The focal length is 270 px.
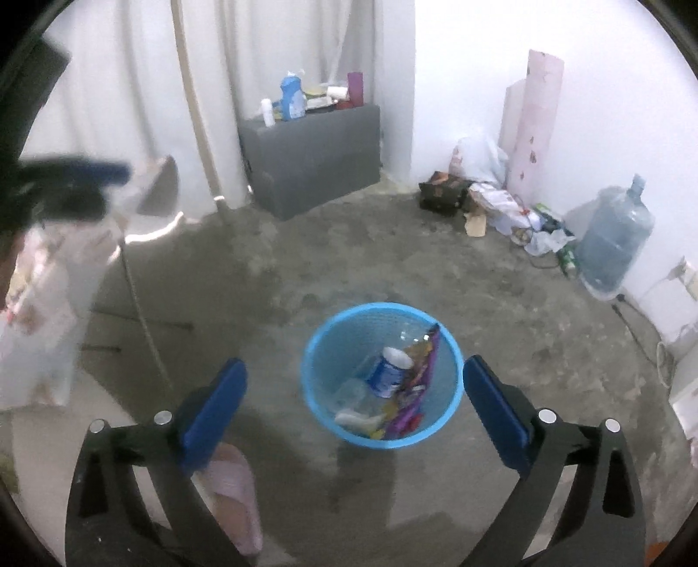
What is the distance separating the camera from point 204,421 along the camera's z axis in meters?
0.069

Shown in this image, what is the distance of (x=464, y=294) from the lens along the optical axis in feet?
2.480

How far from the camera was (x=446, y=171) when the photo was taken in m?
1.132

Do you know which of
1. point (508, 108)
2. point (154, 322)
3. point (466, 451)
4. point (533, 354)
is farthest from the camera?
point (508, 108)

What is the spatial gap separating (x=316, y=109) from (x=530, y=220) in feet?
3.025

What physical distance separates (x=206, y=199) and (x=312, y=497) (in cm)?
123.5

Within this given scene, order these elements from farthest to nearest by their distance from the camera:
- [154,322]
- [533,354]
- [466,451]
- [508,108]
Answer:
[508,108]
[154,322]
[533,354]
[466,451]

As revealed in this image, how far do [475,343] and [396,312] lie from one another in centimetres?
30.4

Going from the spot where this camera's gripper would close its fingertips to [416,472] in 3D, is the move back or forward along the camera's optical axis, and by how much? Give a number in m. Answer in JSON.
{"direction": "forward", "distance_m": 0.332}

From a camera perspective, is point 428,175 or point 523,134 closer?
point 523,134

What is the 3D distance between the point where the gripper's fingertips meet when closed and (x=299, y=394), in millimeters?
529

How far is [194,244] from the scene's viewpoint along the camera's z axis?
1.012 metres

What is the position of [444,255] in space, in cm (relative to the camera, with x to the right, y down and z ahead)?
(30.5, -11.4, 86.9)

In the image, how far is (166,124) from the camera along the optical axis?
2.610 ft

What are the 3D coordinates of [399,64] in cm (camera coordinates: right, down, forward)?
(19.4, -93.4, 82.4)

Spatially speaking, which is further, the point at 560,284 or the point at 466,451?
the point at 560,284

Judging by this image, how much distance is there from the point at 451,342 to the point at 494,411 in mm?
416

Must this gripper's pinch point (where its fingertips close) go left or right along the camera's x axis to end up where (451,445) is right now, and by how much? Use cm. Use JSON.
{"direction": "right", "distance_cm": 21.2}

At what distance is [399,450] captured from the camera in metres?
0.498

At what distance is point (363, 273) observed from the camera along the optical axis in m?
0.840

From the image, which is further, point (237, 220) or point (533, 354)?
point (237, 220)

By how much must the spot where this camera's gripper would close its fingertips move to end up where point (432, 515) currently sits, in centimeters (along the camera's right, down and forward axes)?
(16.0, 42.2, 26.1)

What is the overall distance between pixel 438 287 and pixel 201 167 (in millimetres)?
1095

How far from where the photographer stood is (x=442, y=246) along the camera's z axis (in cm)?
90.2

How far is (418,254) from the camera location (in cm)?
87.8

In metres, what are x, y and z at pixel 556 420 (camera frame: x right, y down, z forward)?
(0.065, 0.041, 0.060)

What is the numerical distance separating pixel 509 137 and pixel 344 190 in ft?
2.748
